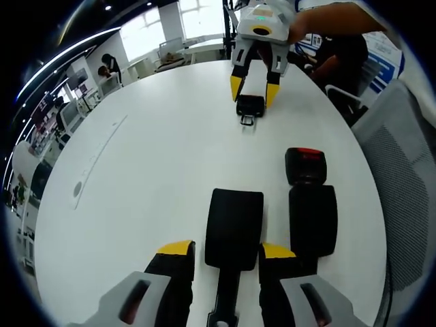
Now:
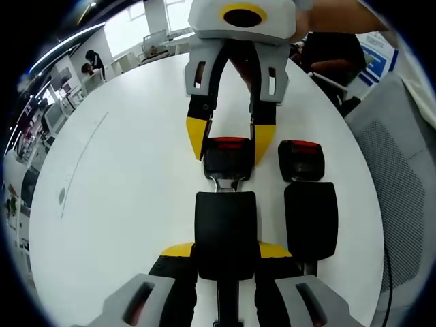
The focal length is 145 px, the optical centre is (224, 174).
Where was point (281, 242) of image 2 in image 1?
[284, 241]
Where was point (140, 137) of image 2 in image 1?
[159, 141]
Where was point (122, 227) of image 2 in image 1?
[137, 220]
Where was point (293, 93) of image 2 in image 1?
[303, 103]
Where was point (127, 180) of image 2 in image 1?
[145, 178]
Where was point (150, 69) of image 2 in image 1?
[167, 76]
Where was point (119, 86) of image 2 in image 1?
[137, 91]
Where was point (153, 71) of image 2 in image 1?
[170, 78]
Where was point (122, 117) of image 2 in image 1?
[141, 121]
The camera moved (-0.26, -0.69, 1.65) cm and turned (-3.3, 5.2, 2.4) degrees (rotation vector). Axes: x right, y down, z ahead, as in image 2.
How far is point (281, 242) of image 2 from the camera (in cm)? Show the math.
Same point in image 1: (284, 241)
Lens distortion: too large to triangulate
Depth ~ 12.0 cm
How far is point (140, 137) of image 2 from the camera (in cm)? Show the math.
Same point in image 1: (159, 141)
Lens distortion: too large to triangulate
Depth ~ 19.7 cm
